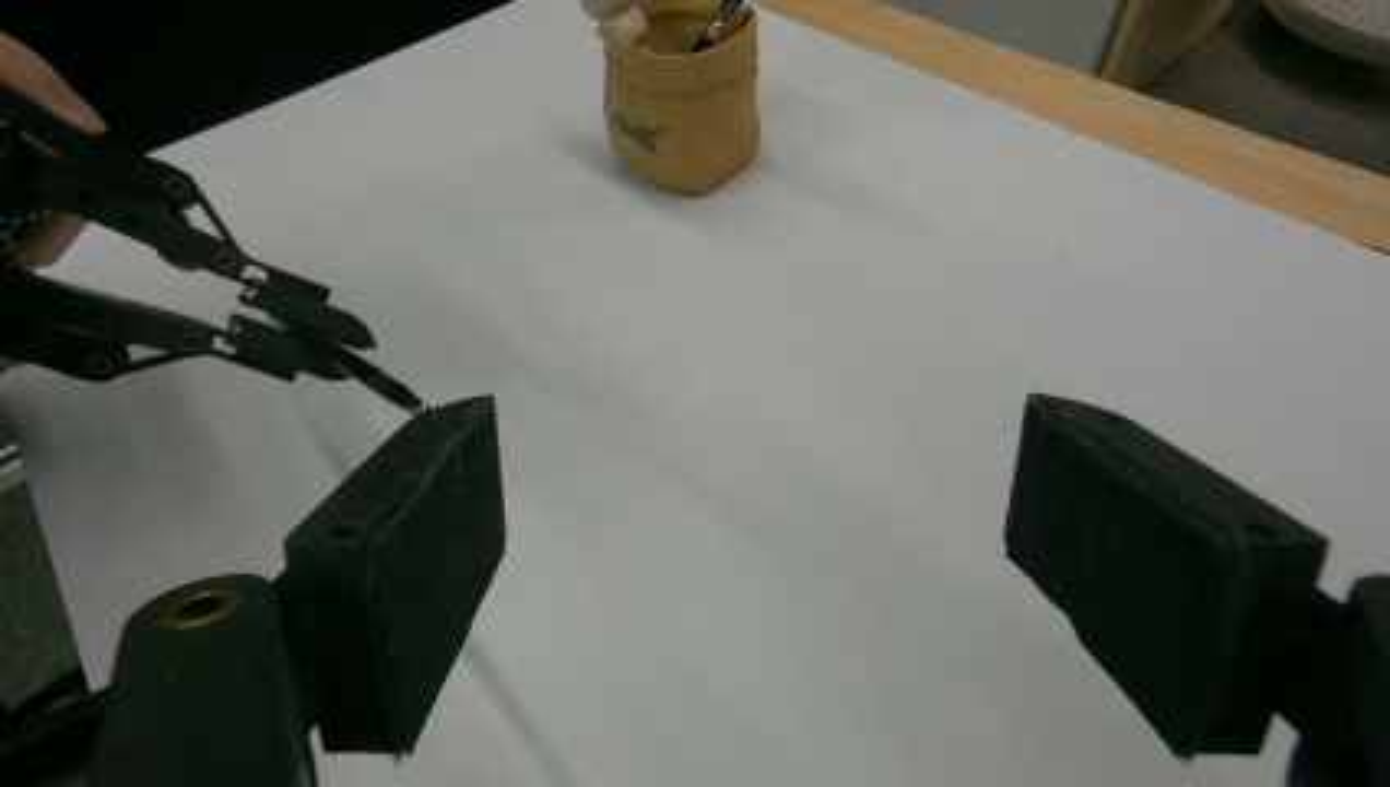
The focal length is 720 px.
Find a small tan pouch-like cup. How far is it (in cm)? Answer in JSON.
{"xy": [676, 93], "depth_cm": 33.3}
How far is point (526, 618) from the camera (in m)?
0.24
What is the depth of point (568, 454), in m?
0.28
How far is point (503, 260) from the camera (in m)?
0.36
